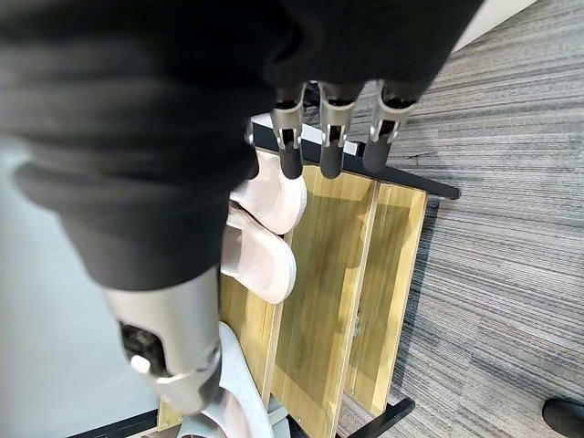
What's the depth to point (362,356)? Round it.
68 cm.

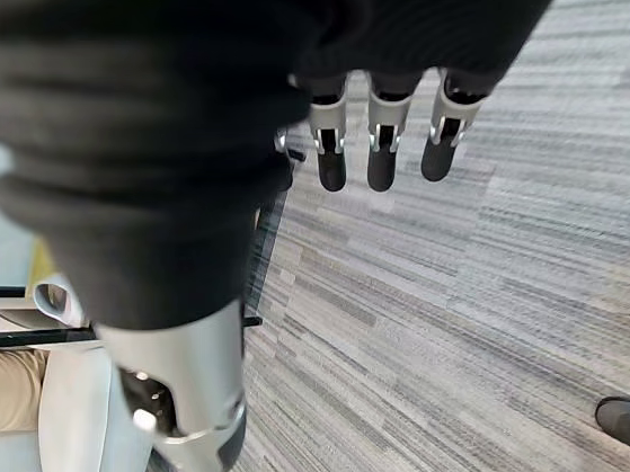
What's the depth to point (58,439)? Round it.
106 cm.

